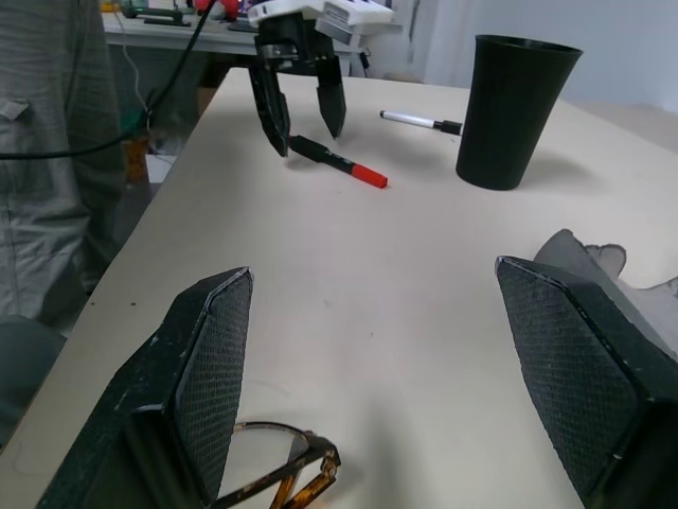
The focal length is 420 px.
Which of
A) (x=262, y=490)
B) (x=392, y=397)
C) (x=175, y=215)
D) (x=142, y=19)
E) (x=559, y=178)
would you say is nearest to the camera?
(x=262, y=490)

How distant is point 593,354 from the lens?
0.066 m

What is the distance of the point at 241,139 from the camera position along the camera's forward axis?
1.362ft

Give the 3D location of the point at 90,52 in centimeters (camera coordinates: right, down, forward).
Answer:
(-49.4, -39.3, 80.5)

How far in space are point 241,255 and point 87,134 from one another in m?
0.834

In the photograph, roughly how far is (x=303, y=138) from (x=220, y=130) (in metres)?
0.100

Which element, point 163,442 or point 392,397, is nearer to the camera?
point 163,442

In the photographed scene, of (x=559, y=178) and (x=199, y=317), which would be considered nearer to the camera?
(x=199, y=317)

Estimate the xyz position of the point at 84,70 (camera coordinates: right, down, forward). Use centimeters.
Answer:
(-50.9, -35.9, 80.8)

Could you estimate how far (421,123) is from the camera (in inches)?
19.94

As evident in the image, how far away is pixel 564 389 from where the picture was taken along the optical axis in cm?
7.4

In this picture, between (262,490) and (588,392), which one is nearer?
(588,392)

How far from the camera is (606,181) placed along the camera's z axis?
41.2 centimetres

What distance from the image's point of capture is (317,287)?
232 mm

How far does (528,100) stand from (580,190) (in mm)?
117

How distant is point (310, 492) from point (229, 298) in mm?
86

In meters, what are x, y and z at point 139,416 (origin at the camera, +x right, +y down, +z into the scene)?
(-0.028, 0.023, 0.056)

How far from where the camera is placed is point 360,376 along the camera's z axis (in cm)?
18.3

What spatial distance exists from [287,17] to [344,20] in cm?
5.0

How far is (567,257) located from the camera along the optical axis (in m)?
0.225

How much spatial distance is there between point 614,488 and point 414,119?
0.490 meters

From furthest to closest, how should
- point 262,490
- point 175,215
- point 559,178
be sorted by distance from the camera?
point 559,178
point 175,215
point 262,490

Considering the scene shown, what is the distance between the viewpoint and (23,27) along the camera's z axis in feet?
2.022
